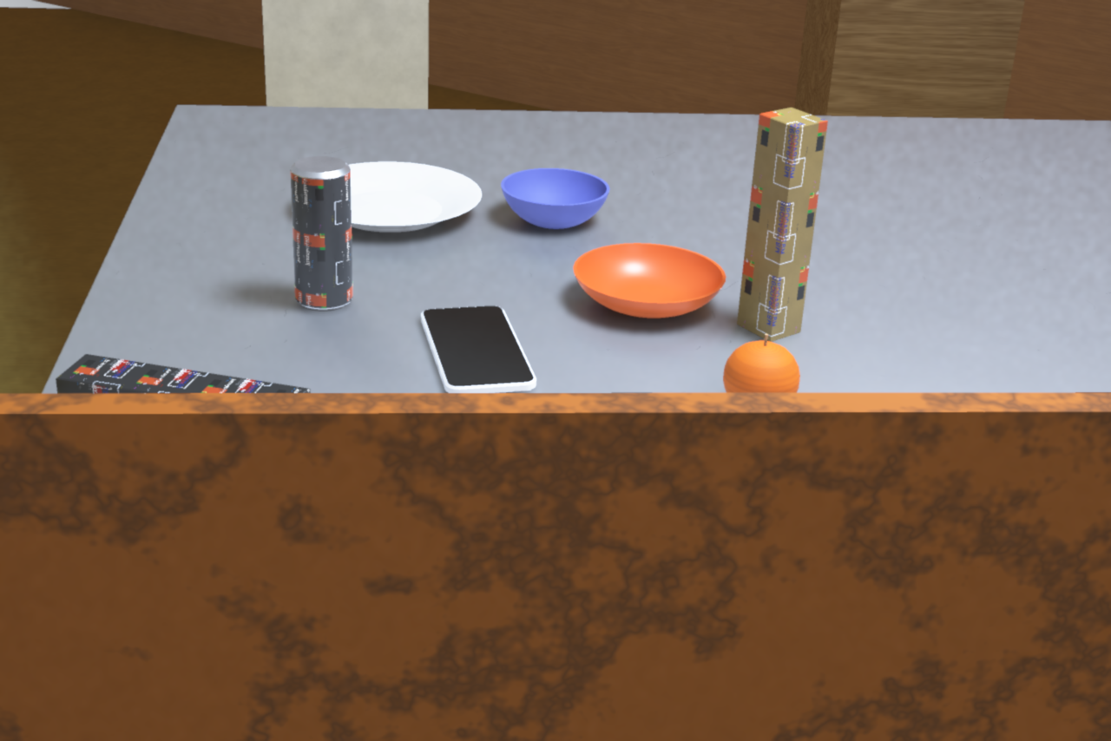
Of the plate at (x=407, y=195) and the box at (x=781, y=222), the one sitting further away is the plate.
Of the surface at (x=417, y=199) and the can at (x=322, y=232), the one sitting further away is the surface at (x=417, y=199).
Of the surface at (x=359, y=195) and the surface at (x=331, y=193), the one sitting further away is the surface at (x=359, y=195).
